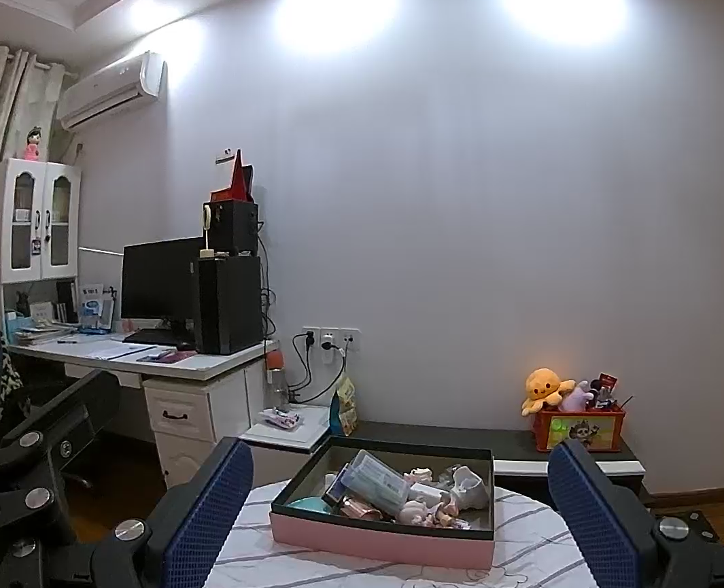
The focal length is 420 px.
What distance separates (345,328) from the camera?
168.2 centimetres

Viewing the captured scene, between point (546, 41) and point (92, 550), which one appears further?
point (546, 41)

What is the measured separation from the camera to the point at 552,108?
141.8 cm

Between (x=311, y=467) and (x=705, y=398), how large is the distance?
5.478ft

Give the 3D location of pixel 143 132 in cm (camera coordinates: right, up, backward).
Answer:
(-120.8, 90.1, -196.1)

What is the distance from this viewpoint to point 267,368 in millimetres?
1654

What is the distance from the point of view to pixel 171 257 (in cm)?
172.0

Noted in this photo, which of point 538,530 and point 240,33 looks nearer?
point 538,530

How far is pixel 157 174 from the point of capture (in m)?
1.93

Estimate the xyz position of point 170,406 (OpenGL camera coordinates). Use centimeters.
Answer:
(-66.6, -37.1, -129.9)

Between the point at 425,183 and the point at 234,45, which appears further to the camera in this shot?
the point at 234,45

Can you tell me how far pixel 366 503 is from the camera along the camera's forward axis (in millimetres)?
491

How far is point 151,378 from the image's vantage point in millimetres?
1327

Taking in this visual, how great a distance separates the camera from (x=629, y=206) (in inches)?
53.37

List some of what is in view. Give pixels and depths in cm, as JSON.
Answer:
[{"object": "pink box", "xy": [386, 537], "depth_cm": 42.0}]

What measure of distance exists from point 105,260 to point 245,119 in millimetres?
1132

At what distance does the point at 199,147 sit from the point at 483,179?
52.04 inches

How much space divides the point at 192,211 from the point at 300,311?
29.29 inches
